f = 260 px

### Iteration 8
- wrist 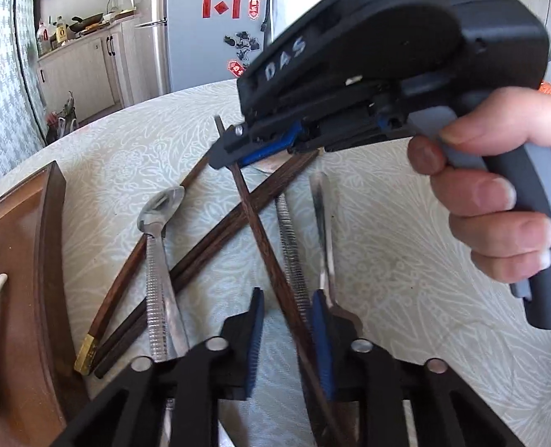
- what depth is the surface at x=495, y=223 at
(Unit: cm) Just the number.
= 6.7
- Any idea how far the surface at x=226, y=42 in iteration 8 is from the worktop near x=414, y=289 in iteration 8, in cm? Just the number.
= 88.3

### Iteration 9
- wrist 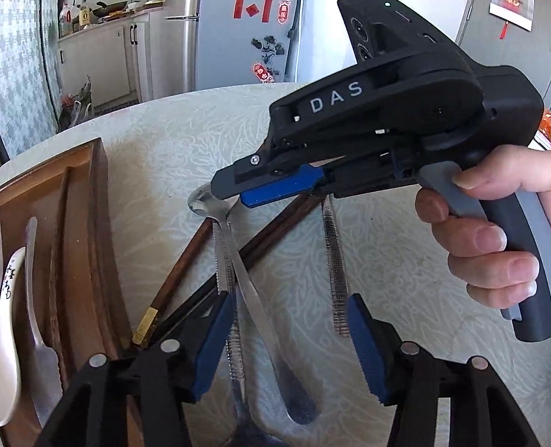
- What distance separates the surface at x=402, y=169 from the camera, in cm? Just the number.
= 10.1
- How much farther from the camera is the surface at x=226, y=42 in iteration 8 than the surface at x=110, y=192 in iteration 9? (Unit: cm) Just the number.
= 49.5

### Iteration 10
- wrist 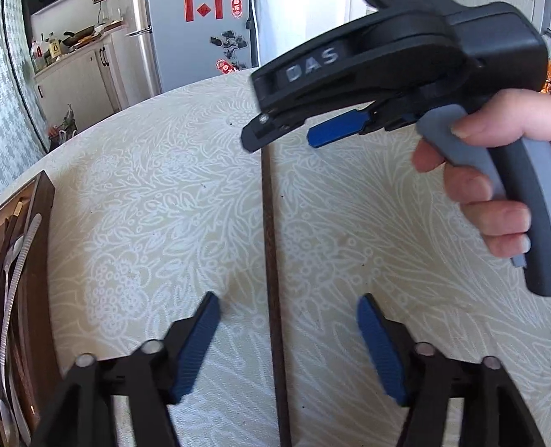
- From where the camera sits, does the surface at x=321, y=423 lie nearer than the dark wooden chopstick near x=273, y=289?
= yep
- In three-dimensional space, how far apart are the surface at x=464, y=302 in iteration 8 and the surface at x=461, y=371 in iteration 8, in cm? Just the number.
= 4.8
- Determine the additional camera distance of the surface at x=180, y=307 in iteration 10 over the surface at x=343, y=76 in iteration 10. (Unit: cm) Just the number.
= 4.8
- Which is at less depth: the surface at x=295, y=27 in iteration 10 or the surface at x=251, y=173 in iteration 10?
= surface at x=251, y=173 in iteration 10
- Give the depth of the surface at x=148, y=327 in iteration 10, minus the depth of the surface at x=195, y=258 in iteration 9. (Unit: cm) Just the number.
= -3.8
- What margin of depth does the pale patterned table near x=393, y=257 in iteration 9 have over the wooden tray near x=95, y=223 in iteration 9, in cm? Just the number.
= 3.8
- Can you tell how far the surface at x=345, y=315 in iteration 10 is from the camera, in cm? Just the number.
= 11.7
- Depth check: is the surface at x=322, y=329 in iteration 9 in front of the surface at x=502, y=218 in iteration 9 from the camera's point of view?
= nope
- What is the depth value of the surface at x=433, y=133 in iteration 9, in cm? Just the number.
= 8.0
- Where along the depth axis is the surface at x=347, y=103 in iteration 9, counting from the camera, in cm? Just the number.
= 7.2
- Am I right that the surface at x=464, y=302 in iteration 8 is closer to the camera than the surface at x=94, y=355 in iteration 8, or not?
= nope
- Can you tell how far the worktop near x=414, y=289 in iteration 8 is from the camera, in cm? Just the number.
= 13.6
